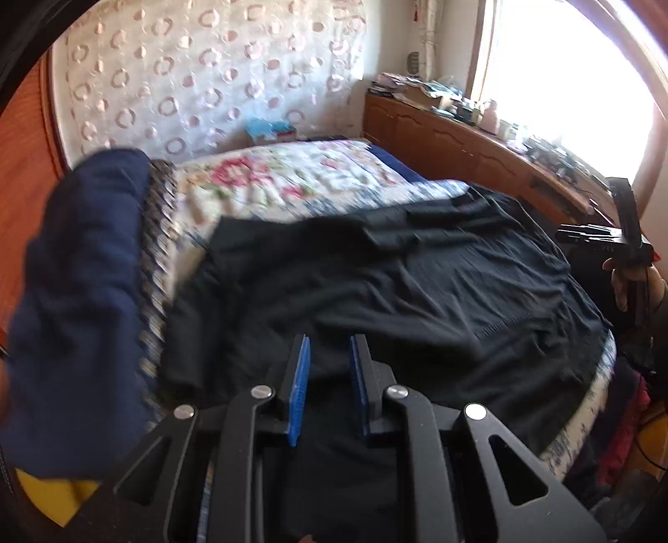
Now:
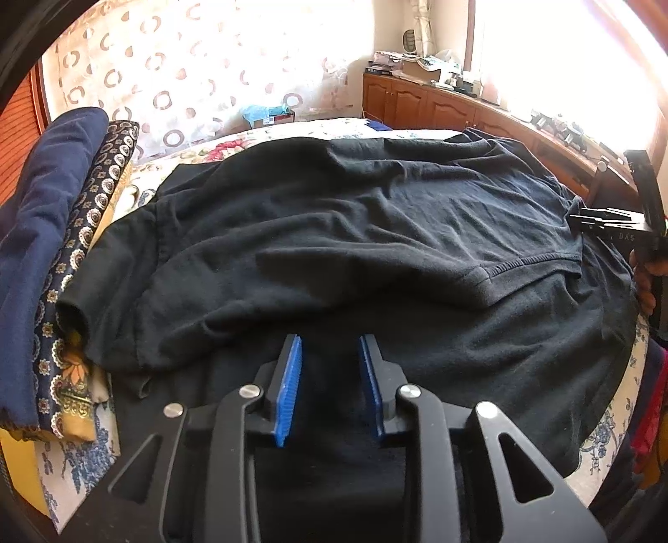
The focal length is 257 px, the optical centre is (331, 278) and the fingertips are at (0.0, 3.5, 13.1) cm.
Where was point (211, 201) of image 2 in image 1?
[268, 269]
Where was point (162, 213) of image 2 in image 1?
[224, 279]
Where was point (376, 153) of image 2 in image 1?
[399, 225]
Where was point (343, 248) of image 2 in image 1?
[378, 320]
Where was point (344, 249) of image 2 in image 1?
[379, 321]
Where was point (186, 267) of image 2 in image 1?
[261, 335]
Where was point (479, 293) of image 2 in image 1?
[471, 354]
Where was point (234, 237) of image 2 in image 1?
[295, 307]
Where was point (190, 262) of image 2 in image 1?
[263, 331]
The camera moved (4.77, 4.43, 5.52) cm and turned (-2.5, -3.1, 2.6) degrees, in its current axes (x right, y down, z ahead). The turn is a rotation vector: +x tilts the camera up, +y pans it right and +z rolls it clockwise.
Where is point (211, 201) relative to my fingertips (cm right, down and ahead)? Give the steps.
In image 1: (268, 269)
Lens distortion: too large to triangulate
Depth ≈ 18.1 cm
Right of the camera ≈ -9.5 cm
Down from the camera ≈ -6.0 cm
Offset = (right, down, depth) - fingertips = (-9.5, -6.0, 18.1) - (0.0, 3.5, 13.1) = (-9.5, -9.5, 5.0) cm
Between the fingers? no
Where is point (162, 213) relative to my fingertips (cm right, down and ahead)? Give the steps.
In image 1: (224, 279)
Lens distortion: too large to triangulate
Depth ≈ 16.3 cm
Right of the camera ≈ -13.1 cm
Down from the camera ≈ -5.0 cm
Offset = (right, down, depth) - fingertips = (-13.1, -5.0, 16.3) - (0.0, 3.5, 13.1) = (-13.1, -8.5, 3.2) cm
Between the fingers? no
